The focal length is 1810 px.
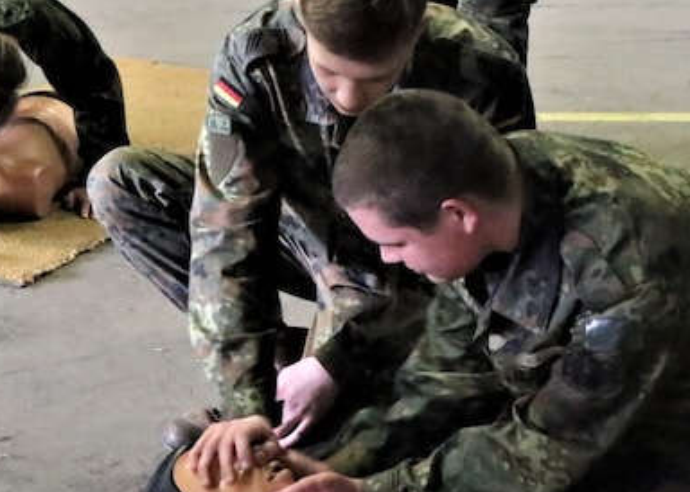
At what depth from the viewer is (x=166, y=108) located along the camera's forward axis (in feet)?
17.2

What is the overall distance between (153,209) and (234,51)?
52cm

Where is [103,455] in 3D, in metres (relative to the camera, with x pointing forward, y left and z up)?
(3.22, 0.43, -0.37)

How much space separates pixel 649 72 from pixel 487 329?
365 centimetres

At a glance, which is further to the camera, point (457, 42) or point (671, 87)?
point (671, 87)

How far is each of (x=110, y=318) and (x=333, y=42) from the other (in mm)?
1422

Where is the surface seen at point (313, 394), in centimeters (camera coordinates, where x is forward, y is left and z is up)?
(289, 5, -24)

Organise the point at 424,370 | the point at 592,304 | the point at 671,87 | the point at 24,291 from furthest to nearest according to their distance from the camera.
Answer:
the point at 671,87 → the point at 24,291 → the point at 424,370 → the point at 592,304

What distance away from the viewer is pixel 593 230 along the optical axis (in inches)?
92.2

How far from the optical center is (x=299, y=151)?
2997 mm

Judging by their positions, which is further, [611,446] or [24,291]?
[24,291]

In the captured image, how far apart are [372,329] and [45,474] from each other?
629mm

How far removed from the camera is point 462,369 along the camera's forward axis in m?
2.79

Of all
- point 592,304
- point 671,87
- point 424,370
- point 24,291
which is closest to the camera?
point 592,304

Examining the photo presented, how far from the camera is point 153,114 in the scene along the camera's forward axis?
5193 mm

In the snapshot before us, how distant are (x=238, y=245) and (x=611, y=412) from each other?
32.0 inches

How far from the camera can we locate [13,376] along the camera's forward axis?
355cm

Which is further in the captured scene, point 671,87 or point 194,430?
point 671,87

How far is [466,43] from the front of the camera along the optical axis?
2.94 m

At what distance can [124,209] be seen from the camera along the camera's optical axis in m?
3.36

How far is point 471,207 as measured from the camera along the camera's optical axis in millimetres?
2307

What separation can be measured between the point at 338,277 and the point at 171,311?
2.71ft

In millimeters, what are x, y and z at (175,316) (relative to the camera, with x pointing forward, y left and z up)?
(3869, 364, -152)
